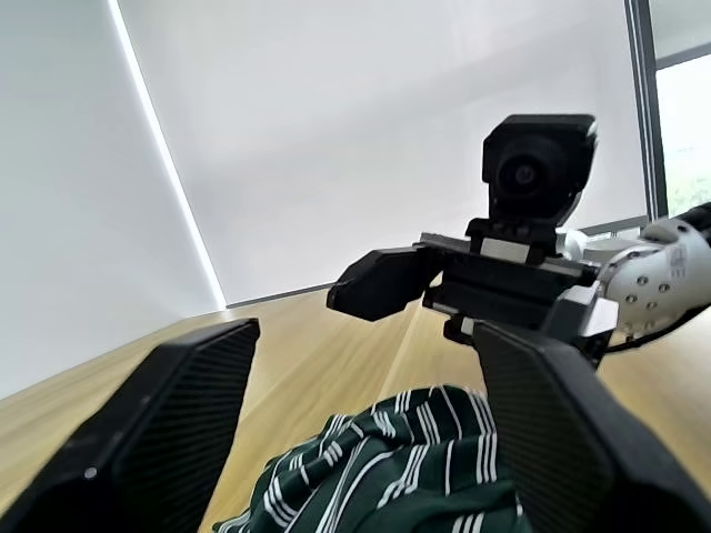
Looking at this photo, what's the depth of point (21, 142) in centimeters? 60.1
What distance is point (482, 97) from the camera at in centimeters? 69.3
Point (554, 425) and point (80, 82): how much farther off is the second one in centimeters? 65.4
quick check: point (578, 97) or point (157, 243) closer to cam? point (578, 97)
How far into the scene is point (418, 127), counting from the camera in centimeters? 73.3
